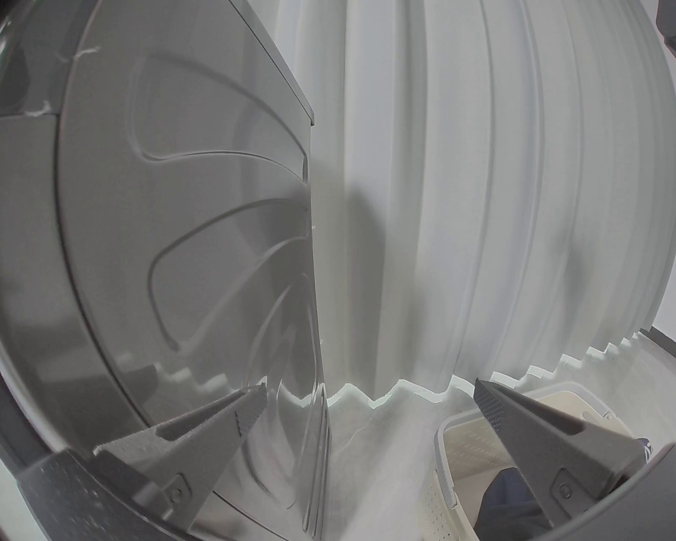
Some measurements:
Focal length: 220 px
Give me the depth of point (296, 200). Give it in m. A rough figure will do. 0.28 m
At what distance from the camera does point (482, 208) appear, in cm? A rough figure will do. 47 cm
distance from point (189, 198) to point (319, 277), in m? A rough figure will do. 0.48 m
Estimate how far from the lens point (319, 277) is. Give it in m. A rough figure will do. 0.57 m
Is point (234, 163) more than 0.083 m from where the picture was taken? yes
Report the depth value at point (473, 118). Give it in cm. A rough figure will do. 42 cm
